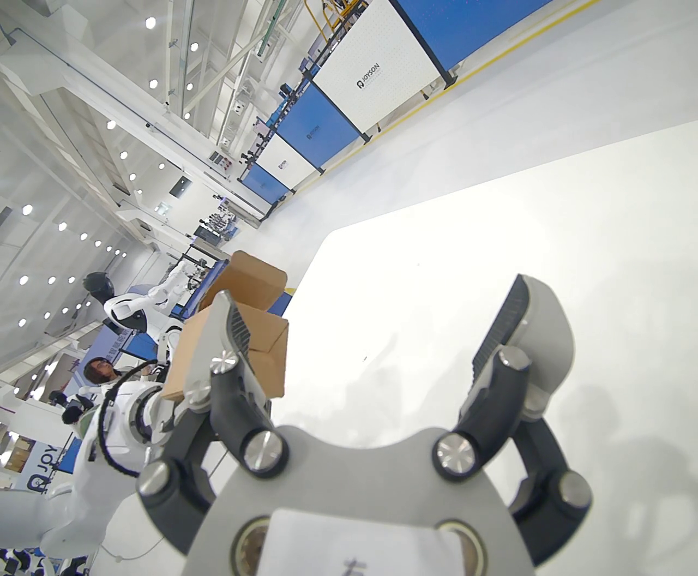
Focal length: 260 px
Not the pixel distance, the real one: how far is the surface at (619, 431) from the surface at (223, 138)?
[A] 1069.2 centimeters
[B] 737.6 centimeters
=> [B]
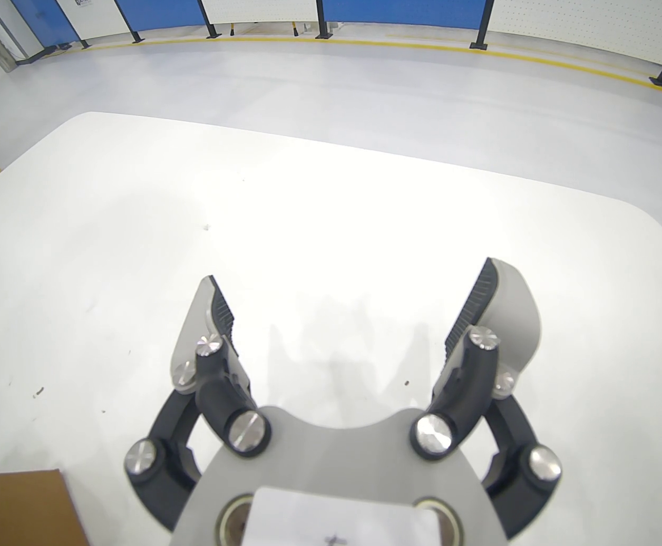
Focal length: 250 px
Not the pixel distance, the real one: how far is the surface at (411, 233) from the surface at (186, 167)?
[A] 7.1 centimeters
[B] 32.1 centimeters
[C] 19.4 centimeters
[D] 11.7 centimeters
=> [B]
